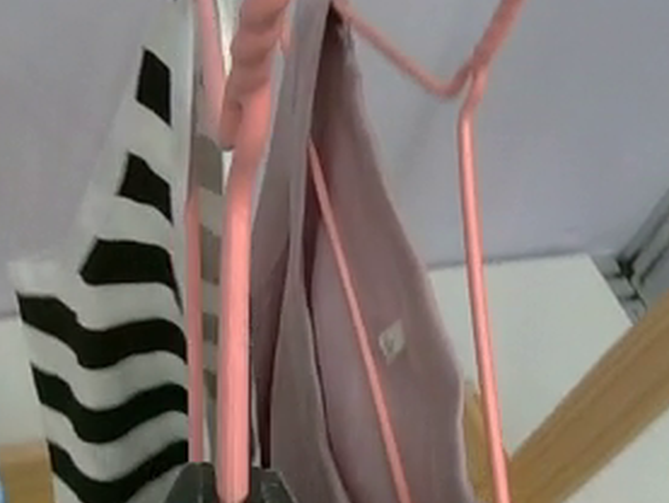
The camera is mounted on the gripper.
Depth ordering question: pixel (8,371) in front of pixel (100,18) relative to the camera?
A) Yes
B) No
B
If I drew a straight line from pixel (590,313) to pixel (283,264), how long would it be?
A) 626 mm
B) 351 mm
A
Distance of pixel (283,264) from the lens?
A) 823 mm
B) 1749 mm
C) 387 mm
C
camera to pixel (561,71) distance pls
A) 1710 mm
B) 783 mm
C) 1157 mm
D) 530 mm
B
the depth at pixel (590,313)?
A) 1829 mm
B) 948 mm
B
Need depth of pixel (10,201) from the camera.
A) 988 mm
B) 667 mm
B
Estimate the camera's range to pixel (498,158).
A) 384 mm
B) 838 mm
B
